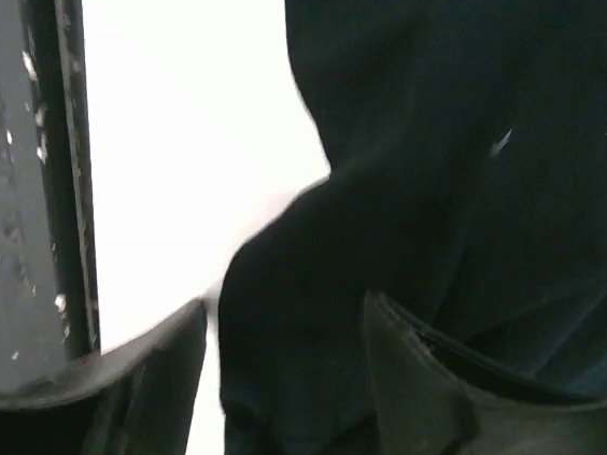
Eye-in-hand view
Input: What depth does the camera see the black cloth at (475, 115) at, in centimetres?
Output: About 11.5cm.
Input: Which way, and how far, should the hand shift sideways to be centered on the black cloth, in centimetres?
Output: 5.3cm right.
